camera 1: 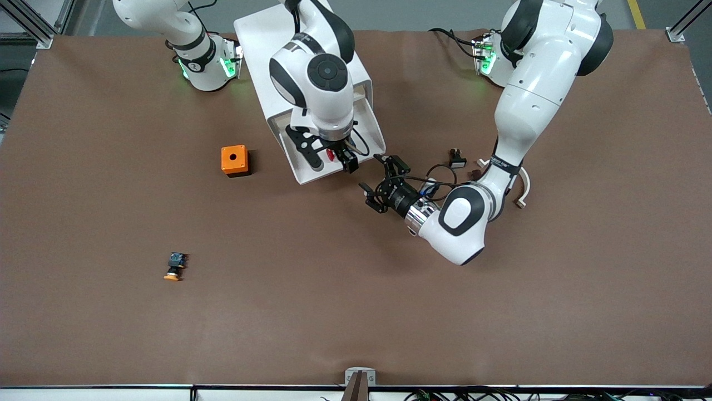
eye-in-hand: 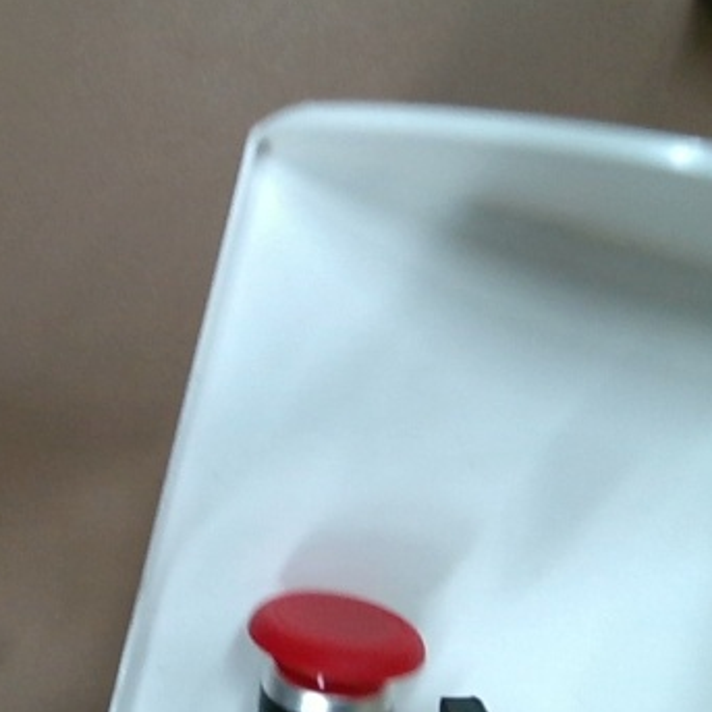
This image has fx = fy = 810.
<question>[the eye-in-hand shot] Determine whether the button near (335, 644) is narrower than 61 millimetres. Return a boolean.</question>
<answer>True</answer>
